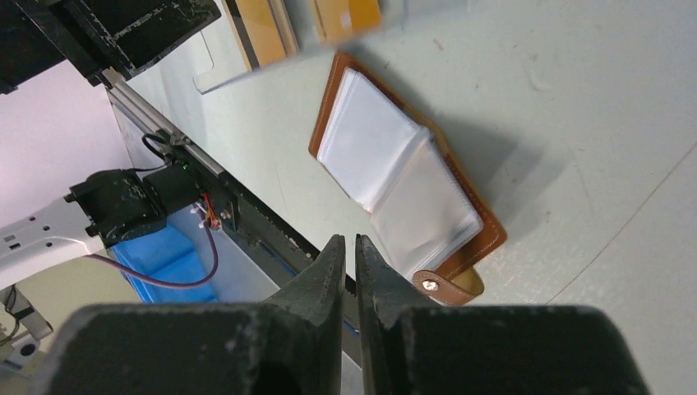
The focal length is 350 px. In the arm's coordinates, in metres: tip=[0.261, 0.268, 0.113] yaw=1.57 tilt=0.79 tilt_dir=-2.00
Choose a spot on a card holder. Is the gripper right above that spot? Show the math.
Card holder: pixel (451, 283)
Going straight down, the gripper lands at: (449, 170)
Gap right in the picture: about 0.023 m
Gap up in the picture: about -0.058 m
Picture right, in the arm's axes = (cos(yaw), sin(yaw)) = (cos(1.57), sin(1.57)) = (0.001, 1.000)
Picture up, in the arm's axes = (-sin(yaw), cos(yaw)) = (-1.000, 0.001)
Move = gap right * picture right + gap up * picture up = 0.023 * (0.001, 1.000) + (-0.058) * (-1.000, 0.001) = (0.058, 0.023) m
Target = tip + move = (0.261, 0.268) + (0.058, 0.023) = (0.319, 0.291) m
Distance to move = sqrt(0.058^2 + 0.023^2) = 0.062 m
Lined up (within 0.02 m)? 0.062 >= 0.02, so no
